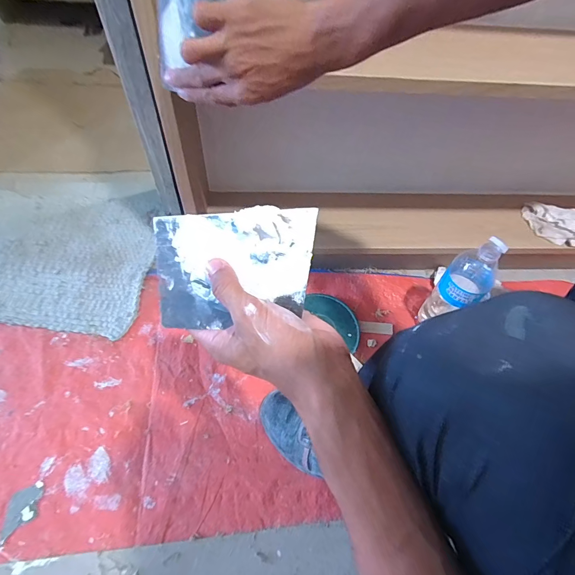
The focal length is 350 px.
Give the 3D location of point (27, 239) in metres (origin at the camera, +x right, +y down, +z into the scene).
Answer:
(-0.598, -0.111, 0.798)

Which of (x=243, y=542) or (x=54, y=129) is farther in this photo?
(x=54, y=129)

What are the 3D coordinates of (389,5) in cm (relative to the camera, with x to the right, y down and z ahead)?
(7.9, -21.7, 26.7)

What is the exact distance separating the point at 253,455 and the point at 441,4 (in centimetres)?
63.1

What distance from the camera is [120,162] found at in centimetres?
98.2

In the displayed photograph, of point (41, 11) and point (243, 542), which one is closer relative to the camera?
point (243, 542)

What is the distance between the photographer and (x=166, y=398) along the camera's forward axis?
2.095 ft

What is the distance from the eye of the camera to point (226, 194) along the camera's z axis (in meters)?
0.75

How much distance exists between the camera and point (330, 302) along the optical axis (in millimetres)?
748

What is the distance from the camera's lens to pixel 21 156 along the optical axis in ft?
3.29

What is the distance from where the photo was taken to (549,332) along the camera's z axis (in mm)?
175

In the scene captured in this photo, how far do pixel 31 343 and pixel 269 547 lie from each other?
1.883 feet

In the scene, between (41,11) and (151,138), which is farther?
(41,11)

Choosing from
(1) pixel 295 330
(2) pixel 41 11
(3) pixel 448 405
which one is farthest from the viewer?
(2) pixel 41 11

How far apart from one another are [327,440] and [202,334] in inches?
4.88

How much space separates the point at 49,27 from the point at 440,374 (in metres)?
1.92

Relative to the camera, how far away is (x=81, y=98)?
112.1 centimetres

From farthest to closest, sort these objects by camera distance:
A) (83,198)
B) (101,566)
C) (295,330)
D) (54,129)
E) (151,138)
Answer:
(54,129), (83,198), (151,138), (101,566), (295,330)

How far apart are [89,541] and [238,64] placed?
2.217 ft

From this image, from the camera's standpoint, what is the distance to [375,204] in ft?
2.54

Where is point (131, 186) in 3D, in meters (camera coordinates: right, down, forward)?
(-0.407, -0.263, 0.906)

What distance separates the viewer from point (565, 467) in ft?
0.53

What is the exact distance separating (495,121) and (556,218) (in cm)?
25.3
